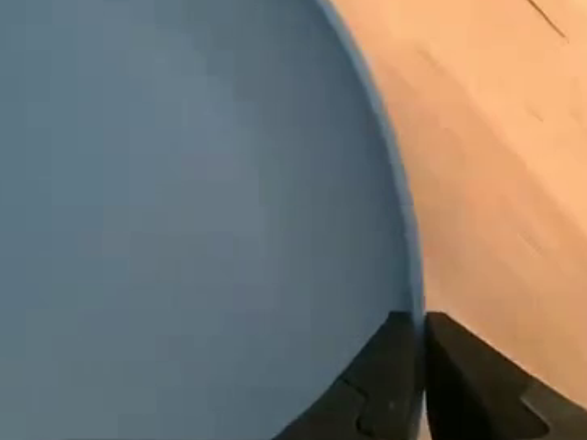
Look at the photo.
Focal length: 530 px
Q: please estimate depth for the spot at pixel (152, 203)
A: Approx. 0.152 m.
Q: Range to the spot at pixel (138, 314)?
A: Approx. 0.152 m.
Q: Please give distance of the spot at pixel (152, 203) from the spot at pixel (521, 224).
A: Approx. 0.104 m.
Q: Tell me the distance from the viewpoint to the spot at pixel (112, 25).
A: Approx. 0.150 m.
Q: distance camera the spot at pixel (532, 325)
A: Approx. 0.140 m.
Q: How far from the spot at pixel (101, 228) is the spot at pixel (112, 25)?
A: Approx. 0.055 m.
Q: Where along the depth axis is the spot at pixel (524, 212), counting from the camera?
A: Approx. 0.144 m.
